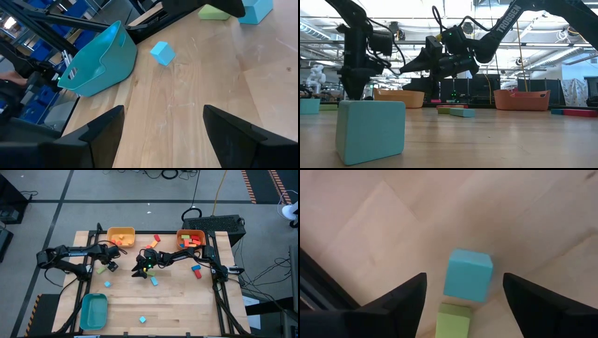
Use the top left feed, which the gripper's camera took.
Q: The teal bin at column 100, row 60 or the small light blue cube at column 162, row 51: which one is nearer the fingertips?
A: small light blue cube
